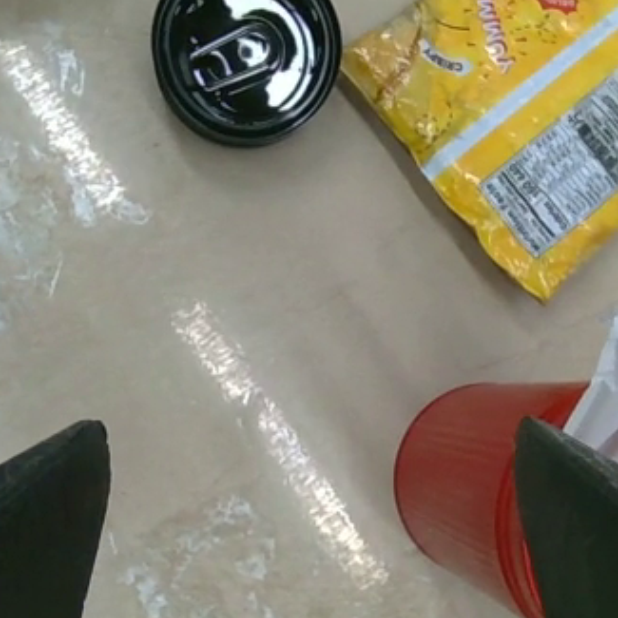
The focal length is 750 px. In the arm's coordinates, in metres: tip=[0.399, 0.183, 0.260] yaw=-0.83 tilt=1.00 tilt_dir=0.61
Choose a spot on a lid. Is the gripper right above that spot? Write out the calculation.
Lid: at (246, 40)
Spot straight below the gripper: (220, 429)
Gap right in the picture ≈ 0.005 m
Gap up in the picture ≈ 0.186 m
Picture right, in the arm's axes = (cos(yaw), sin(yaw)) = (cos(-0.83), sin(-0.83)) = (0.675, -0.738)
Picture up, in the arm's axes = (-sin(yaw), cos(yaw)) = (0.738, 0.675)
Move = gap right × picture right + gap up × picture up = 0.005 × (0.675, -0.738) + 0.186 × (0.738, 0.675) = (0.141, 0.122) m
Goal = tip + move = (0.399, 0.183) + (0.141, 0.122) = (0.540, 0.305) m
Length of the move = √(0.141² + 0.122²) = 0.186 m
Lined up (within 0.02 m)? 0.186 ≥ 0.02, so no
